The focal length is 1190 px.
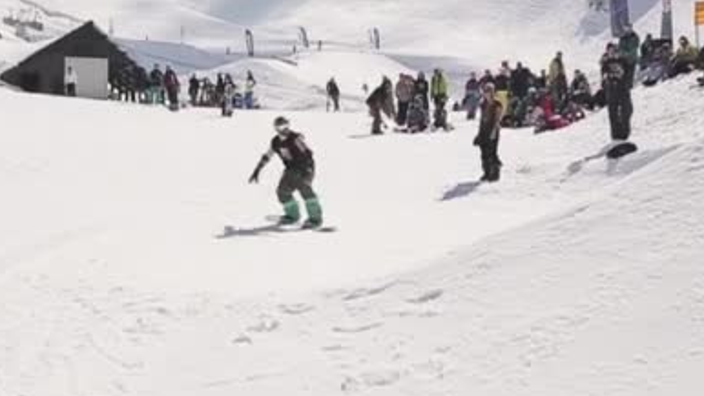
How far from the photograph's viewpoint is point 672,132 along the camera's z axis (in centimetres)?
1555

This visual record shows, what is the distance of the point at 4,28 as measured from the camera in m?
59.7

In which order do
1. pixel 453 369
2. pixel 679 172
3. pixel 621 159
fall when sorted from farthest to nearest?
1. pixel 621 159
2. pixel 679 172
3. pixel 453 369

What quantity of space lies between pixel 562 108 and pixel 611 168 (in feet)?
22.8

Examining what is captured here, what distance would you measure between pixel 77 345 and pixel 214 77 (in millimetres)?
51787

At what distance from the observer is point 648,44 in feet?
76.3

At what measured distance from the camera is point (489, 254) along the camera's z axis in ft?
25.7

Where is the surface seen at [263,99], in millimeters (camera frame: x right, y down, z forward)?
(-3919, -4361, 52594)

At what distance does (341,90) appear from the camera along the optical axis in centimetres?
6024

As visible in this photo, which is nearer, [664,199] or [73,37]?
[664,199]

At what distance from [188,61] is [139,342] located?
201 ft

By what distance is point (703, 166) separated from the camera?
7495 millimetres

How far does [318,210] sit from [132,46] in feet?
197

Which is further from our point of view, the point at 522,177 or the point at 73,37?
the point at 73,37

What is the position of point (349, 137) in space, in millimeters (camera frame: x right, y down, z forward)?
(-56, -1189, 23521)

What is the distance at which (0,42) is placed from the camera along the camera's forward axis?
45196mm

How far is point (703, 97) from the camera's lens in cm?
1675

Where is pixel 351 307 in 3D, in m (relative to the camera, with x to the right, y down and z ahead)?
(-0.01, 0.72, 7.79)

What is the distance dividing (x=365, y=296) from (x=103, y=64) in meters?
33.7

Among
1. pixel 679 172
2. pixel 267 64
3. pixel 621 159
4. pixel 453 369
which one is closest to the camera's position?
pixel 453 369

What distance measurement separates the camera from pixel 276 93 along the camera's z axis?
54.7m

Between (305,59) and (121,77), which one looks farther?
(305,59)

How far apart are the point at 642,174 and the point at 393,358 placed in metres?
2.38
